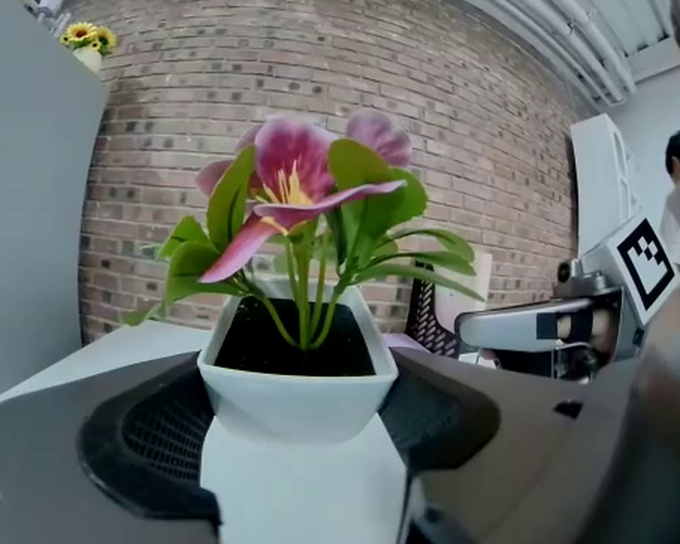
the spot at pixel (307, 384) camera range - 7.3 cm
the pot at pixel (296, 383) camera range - 7.2 cm
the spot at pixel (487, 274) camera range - 54.4 cm
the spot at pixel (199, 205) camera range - 56.7 cm
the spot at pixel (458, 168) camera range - 78.7 cm
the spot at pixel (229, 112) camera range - 54.0 cm
